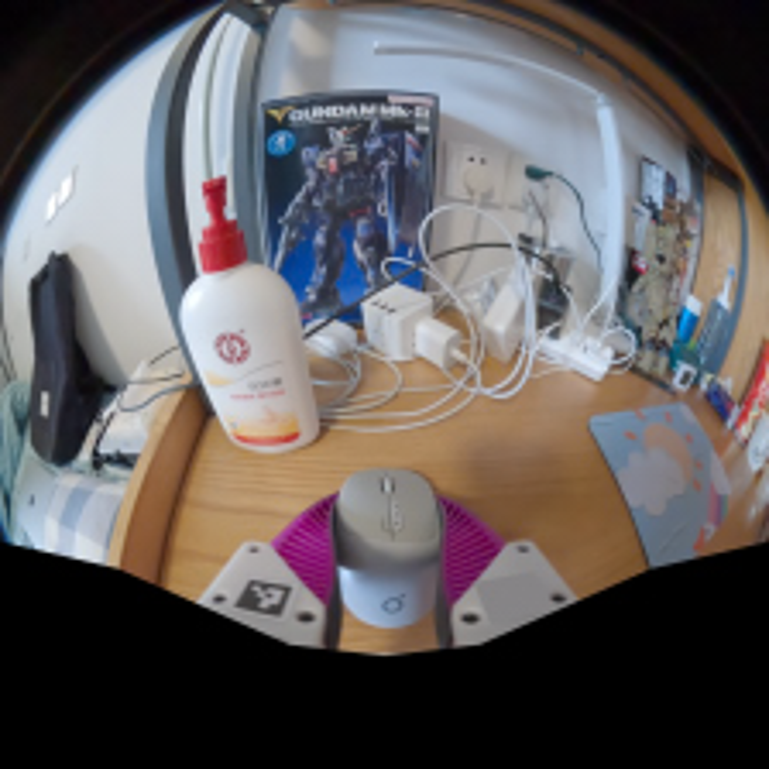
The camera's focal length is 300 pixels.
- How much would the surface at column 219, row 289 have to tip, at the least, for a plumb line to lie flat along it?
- Around 26 deg
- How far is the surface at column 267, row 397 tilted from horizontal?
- Around 90 deg
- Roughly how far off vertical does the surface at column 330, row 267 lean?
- Around 1 deg
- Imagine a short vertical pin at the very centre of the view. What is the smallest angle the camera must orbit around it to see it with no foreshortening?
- Around 41 deg
